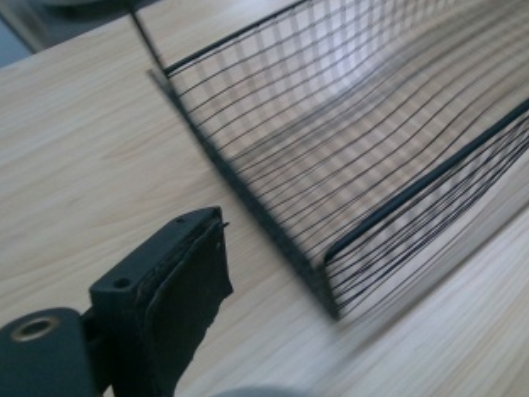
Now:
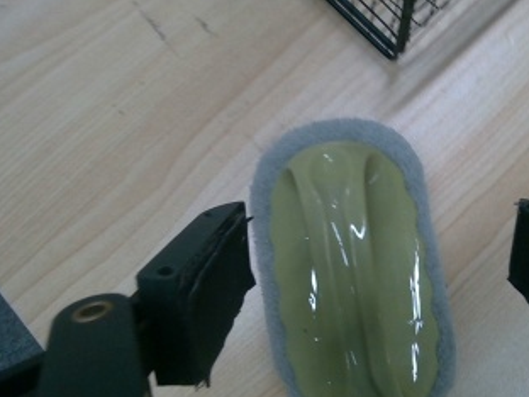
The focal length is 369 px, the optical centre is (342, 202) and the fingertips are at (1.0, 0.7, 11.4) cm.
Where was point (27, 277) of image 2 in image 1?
out of view
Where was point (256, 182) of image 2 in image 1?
out of view
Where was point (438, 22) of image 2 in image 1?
[384, 282]
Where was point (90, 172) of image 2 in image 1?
out of view
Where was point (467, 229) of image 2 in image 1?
out of view
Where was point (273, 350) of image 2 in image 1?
out of view
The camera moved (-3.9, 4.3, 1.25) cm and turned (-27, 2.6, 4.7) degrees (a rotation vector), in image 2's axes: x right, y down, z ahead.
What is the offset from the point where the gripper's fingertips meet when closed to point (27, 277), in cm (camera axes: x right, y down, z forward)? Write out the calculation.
Same point in image 1: out of view, so can't triangulate
Estimated depth ≈ 18.5 cm
Right of the camera ≈ -16.0 cm
Down from the camera ≈ 3.8 cm
Offset = (right, down, depth) - fingertips = (-16.0, 3.8, 18.5) - (1.0, 0.7, 11.4) = (-17.0, 3.1, 7.1) cm
Between the fingers? no
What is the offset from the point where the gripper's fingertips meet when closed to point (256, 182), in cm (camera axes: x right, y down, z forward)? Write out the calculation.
Same point in image 1: out of view, so can't triangulate
Estimated depth ≈ 18.5 cm
Right of the camera = (x - centre x) × depth / focal length = (256 - 342) × 18.5 / 369 = -4.3 cm
Down from the camera = (y - centre y) × depth / focal length = (182 - 202) × 18.5 / 369 = -1.0 cm
Offset = (right, down, depth) - fingertips = (-4.3, -1.0, 18.5) - (1.0, 0.7, 11.4) = (-5.3, -1.7, 7.1) cm
Between the fingers? no
